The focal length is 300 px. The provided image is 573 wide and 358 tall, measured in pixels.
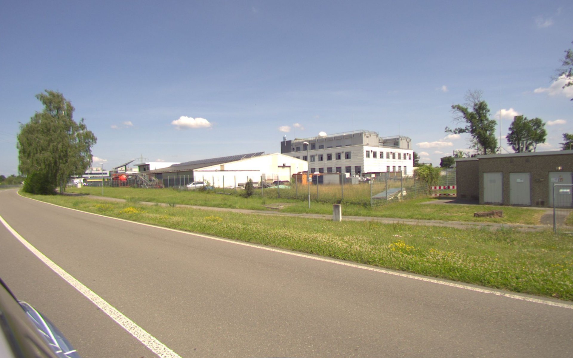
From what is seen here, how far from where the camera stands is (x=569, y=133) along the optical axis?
2233 inches

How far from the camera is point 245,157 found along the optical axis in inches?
2535

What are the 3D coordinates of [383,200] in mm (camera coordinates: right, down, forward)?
(7566, 1662, 22314)

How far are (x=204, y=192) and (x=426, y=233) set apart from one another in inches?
1312

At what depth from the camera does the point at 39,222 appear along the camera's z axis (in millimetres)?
12569

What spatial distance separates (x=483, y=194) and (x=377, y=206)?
6.97m

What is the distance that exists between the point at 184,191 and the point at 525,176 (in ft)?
129

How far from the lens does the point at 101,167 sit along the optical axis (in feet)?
157

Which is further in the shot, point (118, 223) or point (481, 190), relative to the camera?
point (481, 190)

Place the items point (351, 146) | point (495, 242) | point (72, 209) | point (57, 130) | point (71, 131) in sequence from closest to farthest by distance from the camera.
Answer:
point (495, 242) → point (72, 209) → point (57, 130) → point (71, 131) → point (351, 146)

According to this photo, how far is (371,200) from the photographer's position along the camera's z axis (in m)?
21.2

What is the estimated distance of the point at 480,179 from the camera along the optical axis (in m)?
20.4

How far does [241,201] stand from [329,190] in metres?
8.94

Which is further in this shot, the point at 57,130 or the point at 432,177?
the point at 57,130

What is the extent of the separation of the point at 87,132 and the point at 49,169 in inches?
309

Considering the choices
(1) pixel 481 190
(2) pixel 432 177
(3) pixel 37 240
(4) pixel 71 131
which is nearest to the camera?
(3) pixel 37 240

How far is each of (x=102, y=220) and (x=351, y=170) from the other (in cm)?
6864

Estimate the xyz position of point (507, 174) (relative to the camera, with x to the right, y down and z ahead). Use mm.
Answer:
(14676, -194, 19359)

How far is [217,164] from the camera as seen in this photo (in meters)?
60.7

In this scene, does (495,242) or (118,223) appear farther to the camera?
(118,223)

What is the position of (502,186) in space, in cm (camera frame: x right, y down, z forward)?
(1450, 55, 1958)

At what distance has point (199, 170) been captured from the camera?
176 ft

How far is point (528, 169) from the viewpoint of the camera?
60.9ft
